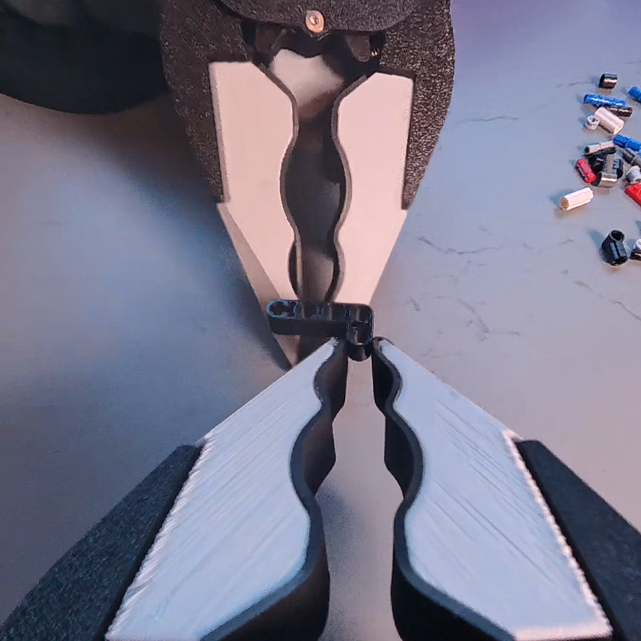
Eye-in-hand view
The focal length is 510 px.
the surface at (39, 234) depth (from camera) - 24.3 centimetres
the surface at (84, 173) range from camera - 26.7 centimetres
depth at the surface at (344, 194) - 18.8 centimetres
